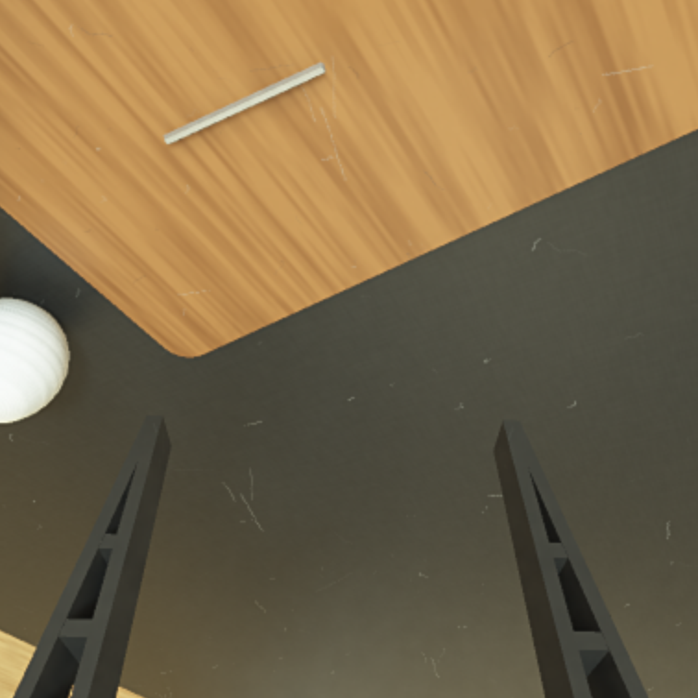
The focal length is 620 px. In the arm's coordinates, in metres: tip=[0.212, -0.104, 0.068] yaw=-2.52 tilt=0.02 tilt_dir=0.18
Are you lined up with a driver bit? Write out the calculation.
Driver bit: at (246, 102)
Going straight down, the gripper lands at: (340, 141)
Gap right in the image ≈ -0.034 m
Gap up in the image ≈ 0.017 m
Image right, in the arm's axes = (cos(yaw), sin(yaw)) = (cos(-2.52), sin(-2.52)) = (-0.813, -0.582)
Image up, in the arm's axes = (-sin(yaw), cos(yaw)) = (0.582, -0.813)
Move = gap right × image right + gap up × image up = -0.034 × (-0.813, -0.582) + 0.017 × (0.582, -0.813) = (0.038, 0.006) m
Goal = tip + move = (0.212, -0.104) + (0.038, 0.006) = (0.250, -0.098) m
Length of the move = √(0.038² + 0.006²) = 0.038 m
Lined up (within 0.02 m)? 0.038 ≥ 0.02, so no
